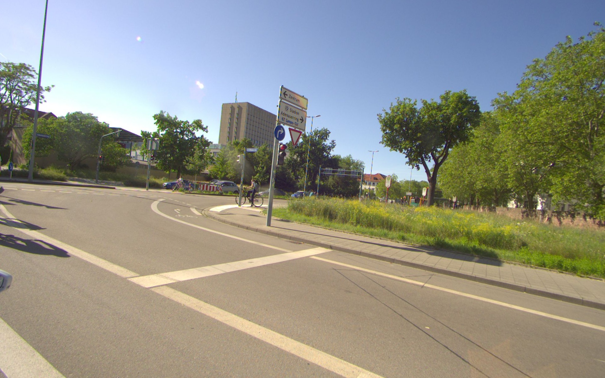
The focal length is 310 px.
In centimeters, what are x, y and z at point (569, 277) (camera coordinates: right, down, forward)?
(732, 214, 857)

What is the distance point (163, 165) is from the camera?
5479cm

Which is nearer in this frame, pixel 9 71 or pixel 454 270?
pixel 454 270

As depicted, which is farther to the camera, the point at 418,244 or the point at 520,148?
the point at 520,148

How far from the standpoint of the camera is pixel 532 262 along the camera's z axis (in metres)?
9.57

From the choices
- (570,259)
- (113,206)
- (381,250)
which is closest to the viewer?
(381,250)

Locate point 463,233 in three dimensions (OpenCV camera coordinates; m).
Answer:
(6.14, 1.34, 11.96)

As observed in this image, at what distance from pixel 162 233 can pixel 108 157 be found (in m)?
37.9

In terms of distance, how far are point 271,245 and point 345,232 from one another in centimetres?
439

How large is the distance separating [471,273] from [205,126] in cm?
5374

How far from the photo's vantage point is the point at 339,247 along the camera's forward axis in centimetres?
955

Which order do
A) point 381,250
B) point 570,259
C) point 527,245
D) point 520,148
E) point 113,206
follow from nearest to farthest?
point 381,250, point 570,259, point 527,245, point 113,206, point 520,148

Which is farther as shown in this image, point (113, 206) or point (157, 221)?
point (113, 206)

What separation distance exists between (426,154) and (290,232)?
58.0ft

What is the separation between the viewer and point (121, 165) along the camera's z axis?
46771mm

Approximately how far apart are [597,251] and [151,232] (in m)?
14.2

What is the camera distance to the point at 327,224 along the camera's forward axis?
13.4 m

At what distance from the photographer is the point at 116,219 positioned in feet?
33.4

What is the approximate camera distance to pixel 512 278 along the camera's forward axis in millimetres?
7798

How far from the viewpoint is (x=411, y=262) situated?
336 inches

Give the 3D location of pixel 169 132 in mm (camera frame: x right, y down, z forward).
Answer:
(-22863, -10595, 52924)

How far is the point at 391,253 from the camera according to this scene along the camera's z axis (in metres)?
9.37

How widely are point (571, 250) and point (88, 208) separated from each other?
17158 mm
